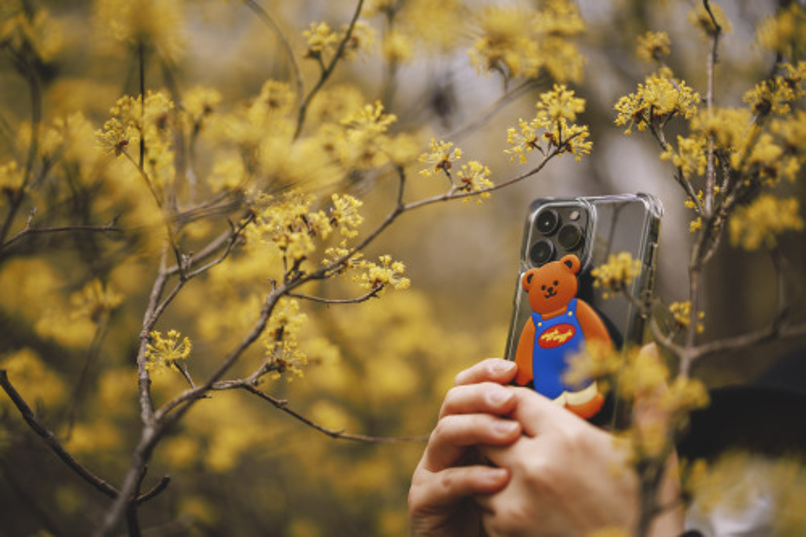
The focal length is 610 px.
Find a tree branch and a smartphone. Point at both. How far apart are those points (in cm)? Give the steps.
Tree branch: at (308, 421), depth ≈ 34.9 cm
Smartphone: at (590, 250), depth ≈ 36.0 cm
Offset across the image ≈ 19.1 cm
Depth offset = 36.0 - 34.9 = 1.1 cm
Total distance = √(offset across the image² + depth offset²) = √(19.1² + 1.1²) = 19.1 cm
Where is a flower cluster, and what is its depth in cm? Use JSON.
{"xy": [552, 128], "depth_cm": 36.3}
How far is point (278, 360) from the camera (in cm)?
34.5
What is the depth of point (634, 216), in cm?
34.8
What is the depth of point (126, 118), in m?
0.35
